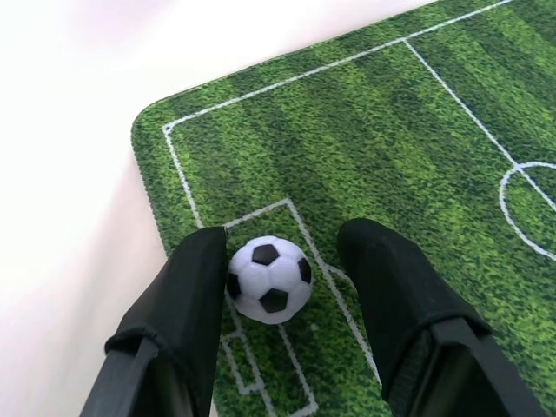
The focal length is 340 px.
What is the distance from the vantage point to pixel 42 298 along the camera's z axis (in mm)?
111

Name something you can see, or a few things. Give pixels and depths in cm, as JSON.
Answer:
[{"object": "soccer ball", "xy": [268, 278], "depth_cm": 8.4}]

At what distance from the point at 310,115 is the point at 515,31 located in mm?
98

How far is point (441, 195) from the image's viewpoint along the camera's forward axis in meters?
0.112

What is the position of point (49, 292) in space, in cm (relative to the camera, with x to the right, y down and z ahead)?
(-7.4, 2.8, 11.1)

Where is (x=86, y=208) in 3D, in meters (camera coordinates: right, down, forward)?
(-0.067, 0.000, 0.121)

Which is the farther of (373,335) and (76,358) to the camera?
(76,358)

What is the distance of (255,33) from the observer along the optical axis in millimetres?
152

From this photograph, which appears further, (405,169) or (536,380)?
(405,169)

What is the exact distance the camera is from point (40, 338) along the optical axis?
0.105m

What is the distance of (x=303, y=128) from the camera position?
124 millimetres

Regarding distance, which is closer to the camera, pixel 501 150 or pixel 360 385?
pixel 360 385

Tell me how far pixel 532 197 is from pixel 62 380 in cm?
15.6

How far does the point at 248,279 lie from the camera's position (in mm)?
84

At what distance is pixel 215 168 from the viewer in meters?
0.117

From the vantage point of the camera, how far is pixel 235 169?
0.384ft

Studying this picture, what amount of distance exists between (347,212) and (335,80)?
55mm

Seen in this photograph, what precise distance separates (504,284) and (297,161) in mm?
73
